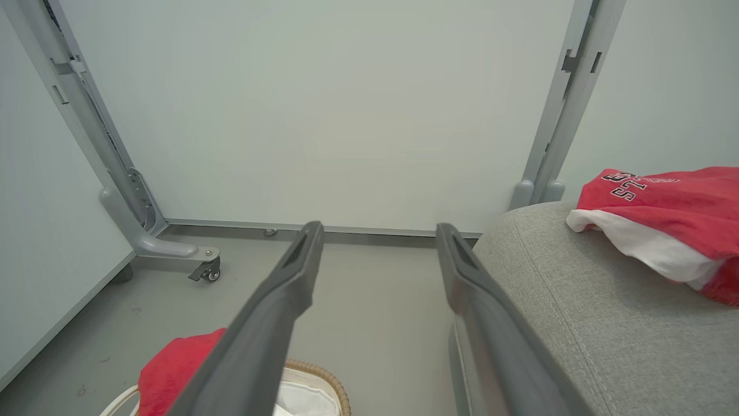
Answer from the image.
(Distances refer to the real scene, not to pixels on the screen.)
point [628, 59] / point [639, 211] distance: 0.454 m
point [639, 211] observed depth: 0.223 m
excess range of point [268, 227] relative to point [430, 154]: 0.160 m
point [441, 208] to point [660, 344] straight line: 0.511 m
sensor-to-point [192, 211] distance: 0.779 m
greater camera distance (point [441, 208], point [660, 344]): Point [441, 208]
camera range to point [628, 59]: 0.487 m
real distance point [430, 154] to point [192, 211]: 0.659 m
